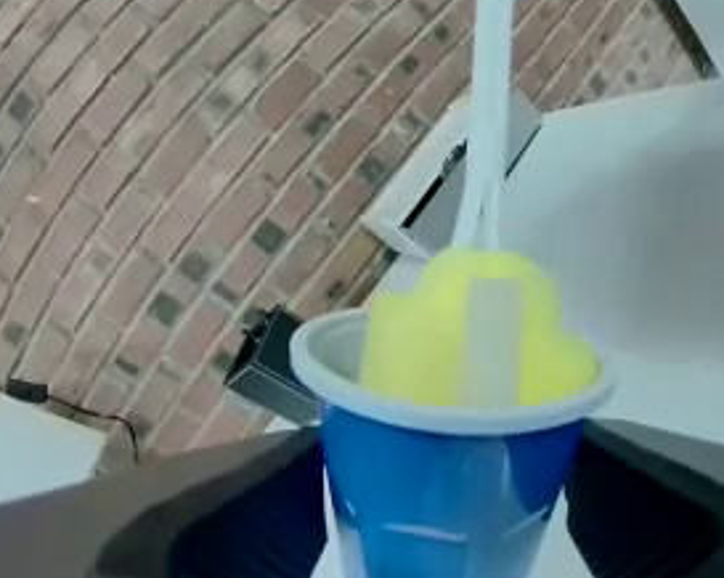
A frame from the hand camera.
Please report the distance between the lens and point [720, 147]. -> 21.0 cm.
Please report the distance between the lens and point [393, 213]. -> 49.1 cm.
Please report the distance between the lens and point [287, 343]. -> 47.2 cm.
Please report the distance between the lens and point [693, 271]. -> 19.4 cm.
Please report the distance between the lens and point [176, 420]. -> 62.4 cm.
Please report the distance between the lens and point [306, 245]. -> 60.9 cm.
